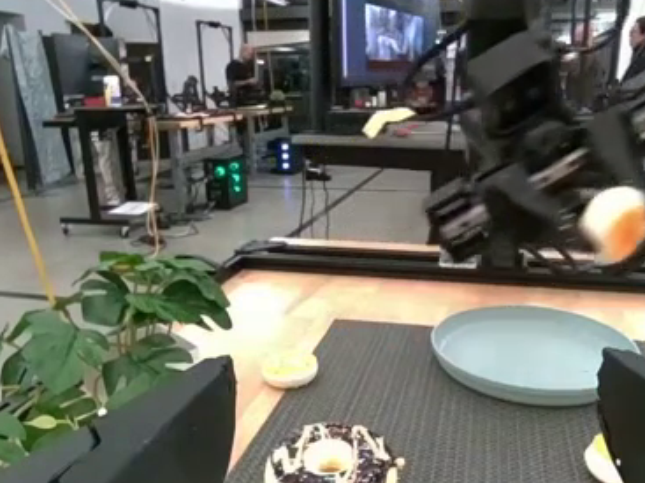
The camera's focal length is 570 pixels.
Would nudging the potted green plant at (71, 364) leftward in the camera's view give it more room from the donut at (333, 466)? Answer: yes
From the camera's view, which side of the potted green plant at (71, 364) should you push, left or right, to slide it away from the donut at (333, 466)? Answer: right
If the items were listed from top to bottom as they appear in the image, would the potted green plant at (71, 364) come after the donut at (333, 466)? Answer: no
